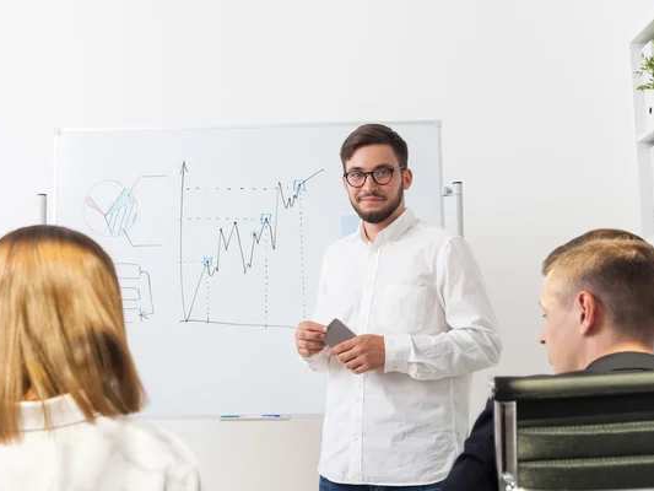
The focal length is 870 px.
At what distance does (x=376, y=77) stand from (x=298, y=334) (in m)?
1.40

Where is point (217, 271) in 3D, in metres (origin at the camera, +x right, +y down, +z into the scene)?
(-0.37, 0.09, 2.95)

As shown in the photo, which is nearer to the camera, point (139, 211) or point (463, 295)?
point (463, 295)

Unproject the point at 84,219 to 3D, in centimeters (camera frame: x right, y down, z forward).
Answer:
(-84, -9, 298)

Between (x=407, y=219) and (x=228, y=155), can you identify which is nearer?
(x=407, y=219)

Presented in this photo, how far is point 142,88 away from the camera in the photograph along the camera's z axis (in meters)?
3.45

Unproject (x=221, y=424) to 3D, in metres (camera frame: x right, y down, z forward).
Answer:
(-0.41, 0.69, 3.36)

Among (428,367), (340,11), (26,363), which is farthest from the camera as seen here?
(340,11)

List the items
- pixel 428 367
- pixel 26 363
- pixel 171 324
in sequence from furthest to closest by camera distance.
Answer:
pixel 171 324, pixel 428 367, pixel 26 363

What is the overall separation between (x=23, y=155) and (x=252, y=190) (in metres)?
1.06

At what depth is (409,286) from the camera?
2414 millimetres

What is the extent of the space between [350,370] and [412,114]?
1.35m

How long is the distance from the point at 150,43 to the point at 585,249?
2429 millimetres

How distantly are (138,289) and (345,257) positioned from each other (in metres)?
0.81

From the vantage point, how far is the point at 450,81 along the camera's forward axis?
3394 millimetres

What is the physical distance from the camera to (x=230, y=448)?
3325 mm

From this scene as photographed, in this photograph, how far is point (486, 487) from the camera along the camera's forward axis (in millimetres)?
1236

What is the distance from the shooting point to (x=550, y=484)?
1166mm

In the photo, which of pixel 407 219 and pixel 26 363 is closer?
pixel 26 363

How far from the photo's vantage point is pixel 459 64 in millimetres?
3401

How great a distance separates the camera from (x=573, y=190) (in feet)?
10.9

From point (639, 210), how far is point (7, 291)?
8.84ft

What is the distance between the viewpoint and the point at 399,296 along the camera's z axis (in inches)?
94.6
